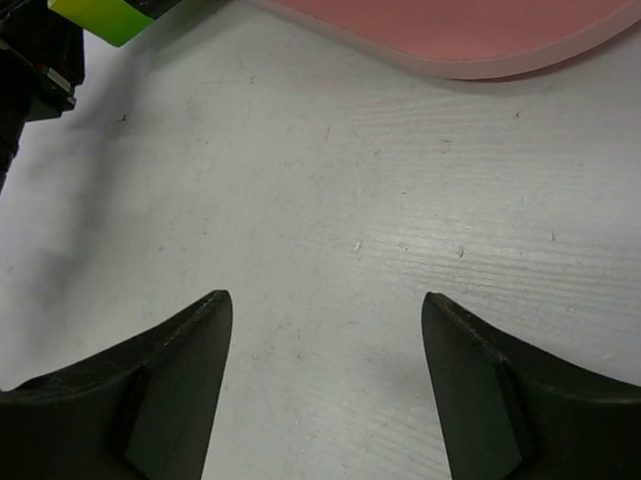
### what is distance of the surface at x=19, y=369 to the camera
38.0 cm

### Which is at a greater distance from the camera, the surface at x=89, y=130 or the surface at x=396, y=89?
the surface at x=89, y=130

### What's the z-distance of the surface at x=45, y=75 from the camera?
32.0 cm

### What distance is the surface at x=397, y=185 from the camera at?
23.0 cm

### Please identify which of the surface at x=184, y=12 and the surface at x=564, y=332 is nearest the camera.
the surface at x=564, y=332

